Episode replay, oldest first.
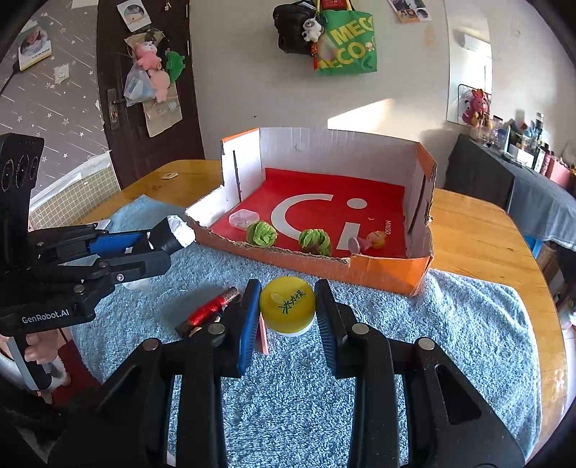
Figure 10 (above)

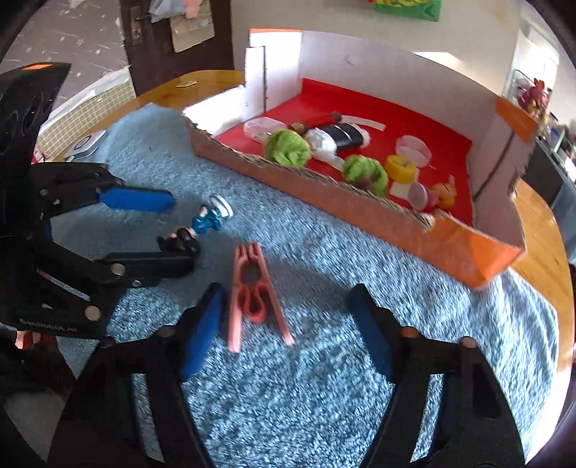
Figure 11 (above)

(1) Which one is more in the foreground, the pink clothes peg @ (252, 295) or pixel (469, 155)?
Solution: The pink clothes peg @ (252, 295).
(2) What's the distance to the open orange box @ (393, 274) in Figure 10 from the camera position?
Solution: 174 mm.
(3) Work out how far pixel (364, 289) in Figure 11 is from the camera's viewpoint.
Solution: 104 mm.
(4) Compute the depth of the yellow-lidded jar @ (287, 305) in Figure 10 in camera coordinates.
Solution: 106 mm.
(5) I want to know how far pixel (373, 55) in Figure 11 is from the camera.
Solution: 202 mm.
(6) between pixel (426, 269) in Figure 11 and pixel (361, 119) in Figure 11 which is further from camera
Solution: Pixel (361, 119) in Figure 11.
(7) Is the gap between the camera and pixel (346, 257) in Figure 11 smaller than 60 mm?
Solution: No.
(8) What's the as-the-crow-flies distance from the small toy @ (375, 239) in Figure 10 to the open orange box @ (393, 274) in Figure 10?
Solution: 70 mm.
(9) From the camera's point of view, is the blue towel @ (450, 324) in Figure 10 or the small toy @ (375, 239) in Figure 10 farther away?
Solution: The small toy.
